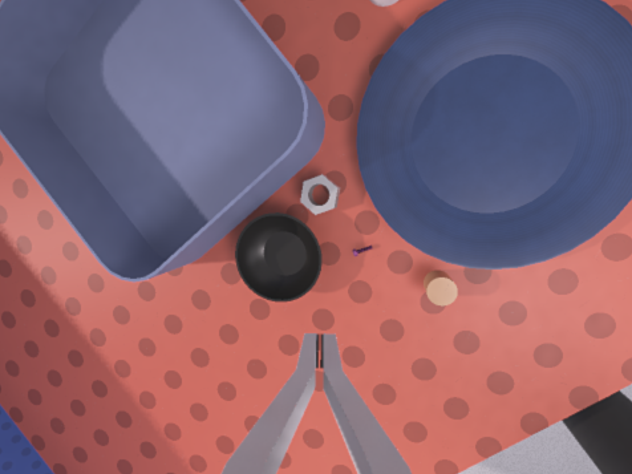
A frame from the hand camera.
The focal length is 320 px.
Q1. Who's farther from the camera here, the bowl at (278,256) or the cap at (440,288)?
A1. The farther one is the bowl.

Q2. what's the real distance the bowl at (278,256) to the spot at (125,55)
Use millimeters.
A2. I get 311 millimeters.

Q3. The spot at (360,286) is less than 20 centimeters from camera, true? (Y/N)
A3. N

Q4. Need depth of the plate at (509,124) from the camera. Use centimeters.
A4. The plate at (509,124) sits about 31.0 centimeters away.

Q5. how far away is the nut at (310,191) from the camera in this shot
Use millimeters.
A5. Close to 355 millimeters.

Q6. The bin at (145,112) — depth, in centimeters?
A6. Looks like 39.6 centimeters.

